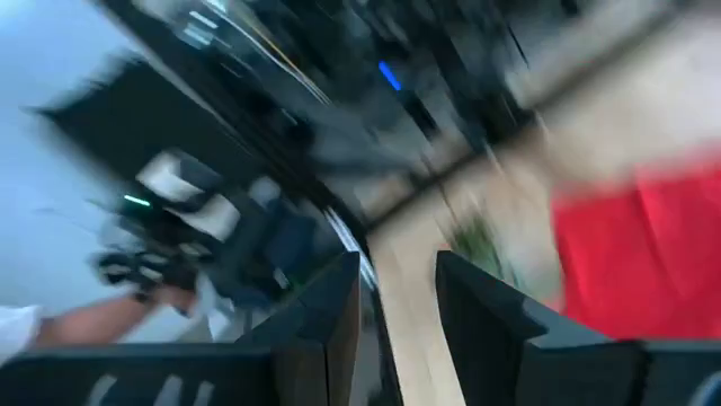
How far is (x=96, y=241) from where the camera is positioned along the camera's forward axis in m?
2.682

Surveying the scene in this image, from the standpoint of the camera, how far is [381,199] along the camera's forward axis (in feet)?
2.664

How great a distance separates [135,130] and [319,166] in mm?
2494

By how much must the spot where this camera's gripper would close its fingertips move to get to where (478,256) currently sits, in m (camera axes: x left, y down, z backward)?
(-0.134, 0.050, -0.365)

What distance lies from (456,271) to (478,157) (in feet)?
2.168

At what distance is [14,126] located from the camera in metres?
2.365

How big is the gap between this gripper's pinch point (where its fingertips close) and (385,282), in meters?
0.567

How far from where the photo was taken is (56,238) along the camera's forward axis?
2.571 m

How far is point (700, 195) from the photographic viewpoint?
1.344 feet

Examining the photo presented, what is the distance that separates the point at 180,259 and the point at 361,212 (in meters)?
0.359

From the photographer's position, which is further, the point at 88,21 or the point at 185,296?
the point at 88,21

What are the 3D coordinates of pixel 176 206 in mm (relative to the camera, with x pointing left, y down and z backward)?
(371, 6, -701)

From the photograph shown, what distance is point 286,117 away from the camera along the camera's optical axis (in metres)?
0.640

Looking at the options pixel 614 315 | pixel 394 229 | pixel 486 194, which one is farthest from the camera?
pixel 394 229

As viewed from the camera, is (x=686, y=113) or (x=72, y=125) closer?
(x=686, y=113)

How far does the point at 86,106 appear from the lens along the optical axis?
2457 millimetres

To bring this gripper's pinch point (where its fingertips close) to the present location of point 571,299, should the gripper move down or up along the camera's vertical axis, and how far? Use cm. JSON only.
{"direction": "down", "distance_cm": 9.4}

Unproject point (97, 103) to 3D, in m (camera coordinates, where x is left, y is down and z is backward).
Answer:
(1.859, -0.692, -2.474)

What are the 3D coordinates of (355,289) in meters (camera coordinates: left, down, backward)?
(0.003, 0.020, -0.085)

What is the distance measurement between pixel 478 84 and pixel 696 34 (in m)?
0.327

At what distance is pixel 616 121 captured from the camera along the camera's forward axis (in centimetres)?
55.2

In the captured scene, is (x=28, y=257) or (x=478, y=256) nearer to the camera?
(x=478, y=256)

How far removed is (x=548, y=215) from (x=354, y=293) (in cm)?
51.8

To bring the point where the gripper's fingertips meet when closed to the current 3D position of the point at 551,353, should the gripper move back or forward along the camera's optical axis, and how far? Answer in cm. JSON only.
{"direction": "back", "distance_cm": 5.9}

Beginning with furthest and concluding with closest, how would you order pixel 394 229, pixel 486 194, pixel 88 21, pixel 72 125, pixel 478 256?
pixel 88 21, pixel 72 125, pixel 394 229, pixel 486 194, pixel 478 256

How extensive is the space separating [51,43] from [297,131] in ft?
10.230

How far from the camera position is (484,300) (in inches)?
2.83
